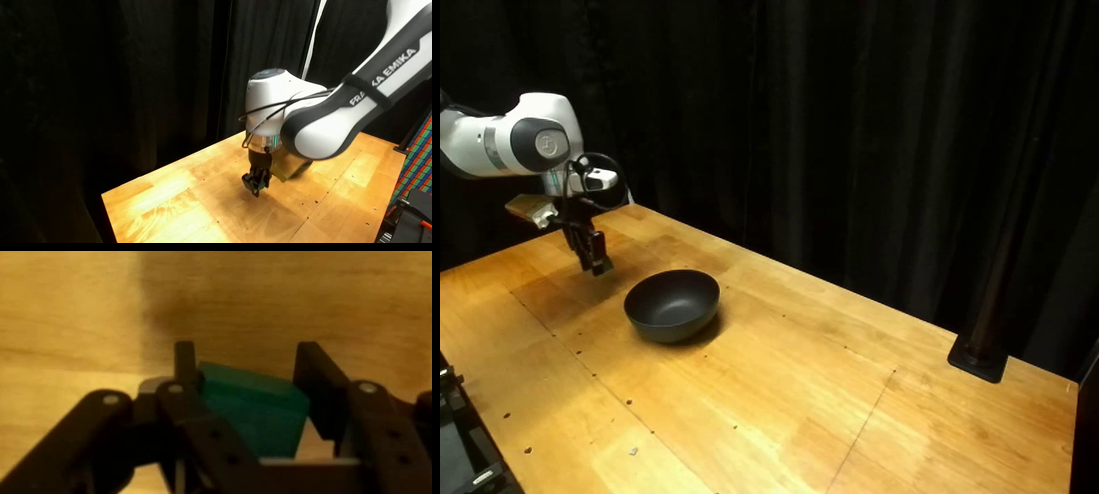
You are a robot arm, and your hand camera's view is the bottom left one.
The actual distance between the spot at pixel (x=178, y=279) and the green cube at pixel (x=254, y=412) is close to 0.091 metres.
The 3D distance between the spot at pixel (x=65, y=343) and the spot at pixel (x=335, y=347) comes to 0.145 metres.
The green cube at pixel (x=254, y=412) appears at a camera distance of 0.150 metres.
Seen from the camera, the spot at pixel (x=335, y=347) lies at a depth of 0.224 metres.
